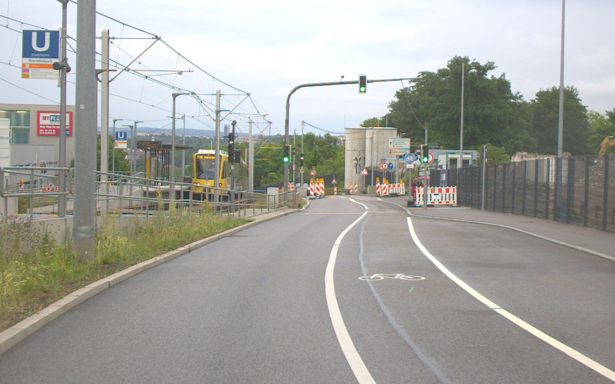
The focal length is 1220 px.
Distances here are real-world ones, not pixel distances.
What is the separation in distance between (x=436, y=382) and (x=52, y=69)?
15389 millimetres

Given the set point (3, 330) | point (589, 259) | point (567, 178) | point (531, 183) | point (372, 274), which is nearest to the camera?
point (3, 330)

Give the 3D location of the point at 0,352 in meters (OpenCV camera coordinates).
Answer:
(-2.52, 1.31, 10.00)

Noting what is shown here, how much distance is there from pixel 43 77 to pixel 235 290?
849 cm

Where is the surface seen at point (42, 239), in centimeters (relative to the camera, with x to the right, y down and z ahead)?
(-407, 73, 1873)

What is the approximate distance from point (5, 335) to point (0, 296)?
79.5 inches

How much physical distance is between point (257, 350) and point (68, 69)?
13117 millimetres

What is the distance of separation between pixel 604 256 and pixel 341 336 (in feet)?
40.7

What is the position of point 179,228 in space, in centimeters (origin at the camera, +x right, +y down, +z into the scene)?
(-287, 82, 2734)

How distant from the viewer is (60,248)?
20.1 m

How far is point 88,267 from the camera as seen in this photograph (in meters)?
17.5

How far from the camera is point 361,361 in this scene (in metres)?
10.1

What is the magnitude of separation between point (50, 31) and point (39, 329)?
40.1 feet

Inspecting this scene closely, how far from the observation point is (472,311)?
1372cm

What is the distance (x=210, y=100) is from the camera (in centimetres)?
7959

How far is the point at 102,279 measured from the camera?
54.7ft

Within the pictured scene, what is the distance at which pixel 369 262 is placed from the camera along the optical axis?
21.4 m

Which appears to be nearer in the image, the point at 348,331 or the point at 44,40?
the point at 348,331

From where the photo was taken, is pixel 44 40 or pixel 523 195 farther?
pixel 523 195

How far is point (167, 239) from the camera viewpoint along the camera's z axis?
2529 cm

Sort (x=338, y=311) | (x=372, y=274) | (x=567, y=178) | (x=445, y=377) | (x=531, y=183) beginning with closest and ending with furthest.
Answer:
(x=445, y=377) → (x=338, y=311) → (x=372, y=274) → (x=567, y=178) → (x=531, y=183)

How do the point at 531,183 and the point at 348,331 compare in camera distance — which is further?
the point at 531,183

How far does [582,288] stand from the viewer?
16.6 m
